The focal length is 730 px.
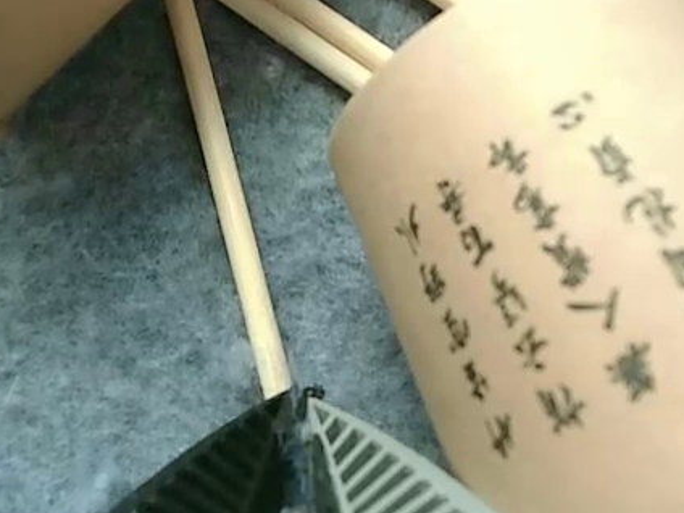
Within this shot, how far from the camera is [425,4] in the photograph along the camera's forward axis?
146 mm

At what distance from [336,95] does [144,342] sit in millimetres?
60

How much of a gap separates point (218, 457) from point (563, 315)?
0.182 ft

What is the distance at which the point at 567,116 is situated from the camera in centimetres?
8.1

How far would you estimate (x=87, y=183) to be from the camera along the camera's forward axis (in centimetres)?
14.5

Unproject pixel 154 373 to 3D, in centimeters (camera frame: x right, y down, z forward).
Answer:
(-3.6, 2.2, 13.7)

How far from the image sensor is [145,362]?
13.8 centimetres

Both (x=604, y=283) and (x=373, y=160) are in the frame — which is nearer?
(x=604, y=283)

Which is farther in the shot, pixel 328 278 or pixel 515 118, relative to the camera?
pixel 328 278

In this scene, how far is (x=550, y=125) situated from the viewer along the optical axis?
0.081 meters

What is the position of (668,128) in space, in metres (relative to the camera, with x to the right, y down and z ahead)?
(0.035, -0.014, 0.079)

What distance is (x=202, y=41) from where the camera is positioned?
145 mm

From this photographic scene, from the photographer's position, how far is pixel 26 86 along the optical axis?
12.0cm

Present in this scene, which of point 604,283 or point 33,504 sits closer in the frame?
point 604,283

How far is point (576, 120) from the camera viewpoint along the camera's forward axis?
0.081m

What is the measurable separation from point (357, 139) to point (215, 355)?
0.057 metres

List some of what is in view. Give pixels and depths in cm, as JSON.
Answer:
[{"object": "printed cup", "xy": [633, 315], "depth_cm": 7.5}]

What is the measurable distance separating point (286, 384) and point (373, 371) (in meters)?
0.016
